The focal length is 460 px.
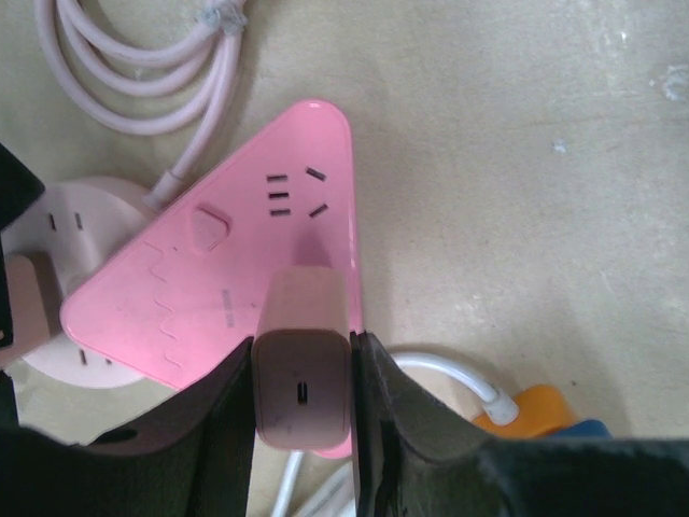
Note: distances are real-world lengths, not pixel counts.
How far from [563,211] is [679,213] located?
0.04m

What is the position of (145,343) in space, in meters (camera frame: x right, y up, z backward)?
(-0.081, -0.034, -0.187)

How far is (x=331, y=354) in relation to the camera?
0.397 feet

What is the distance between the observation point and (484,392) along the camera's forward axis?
0.21m

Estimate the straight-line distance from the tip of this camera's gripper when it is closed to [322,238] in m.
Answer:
0.04

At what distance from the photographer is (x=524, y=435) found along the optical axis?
0.20 meters

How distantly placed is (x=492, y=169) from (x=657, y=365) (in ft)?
0.38

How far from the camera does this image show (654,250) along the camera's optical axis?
0.20 metres

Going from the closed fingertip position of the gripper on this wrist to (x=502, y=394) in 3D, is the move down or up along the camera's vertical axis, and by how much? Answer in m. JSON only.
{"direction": "down", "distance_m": 0.037}

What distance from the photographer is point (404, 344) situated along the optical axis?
226 millimetres

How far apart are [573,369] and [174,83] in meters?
0.22

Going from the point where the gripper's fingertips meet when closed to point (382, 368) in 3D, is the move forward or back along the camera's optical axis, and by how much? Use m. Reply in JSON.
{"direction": "back", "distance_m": 0.038}

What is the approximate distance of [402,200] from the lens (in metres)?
0.21

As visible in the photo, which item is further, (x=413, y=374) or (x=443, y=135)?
(x=413, y=374)

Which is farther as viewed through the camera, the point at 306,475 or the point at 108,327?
the point at 306,475

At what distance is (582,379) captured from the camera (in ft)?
0.70

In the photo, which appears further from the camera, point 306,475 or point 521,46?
point 306,475

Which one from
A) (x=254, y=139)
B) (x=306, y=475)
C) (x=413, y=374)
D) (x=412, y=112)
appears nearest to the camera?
(x=254, y=139)

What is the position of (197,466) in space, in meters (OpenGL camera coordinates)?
(-0.022, -0.032, -0.070)

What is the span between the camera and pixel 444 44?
0.617ft

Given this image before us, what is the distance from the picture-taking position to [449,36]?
0.612 ft

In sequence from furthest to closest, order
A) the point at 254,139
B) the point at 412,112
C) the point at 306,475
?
the point at 306,475 → the point at 412,112 → the point at 254,139

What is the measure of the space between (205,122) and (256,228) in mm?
67

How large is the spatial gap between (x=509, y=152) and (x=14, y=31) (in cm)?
23.8

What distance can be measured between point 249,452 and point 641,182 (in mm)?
181

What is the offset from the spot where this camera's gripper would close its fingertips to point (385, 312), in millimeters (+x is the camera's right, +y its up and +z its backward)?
(30, -1, -76)

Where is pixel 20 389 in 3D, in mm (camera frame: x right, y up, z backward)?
(-202, -82, -282)
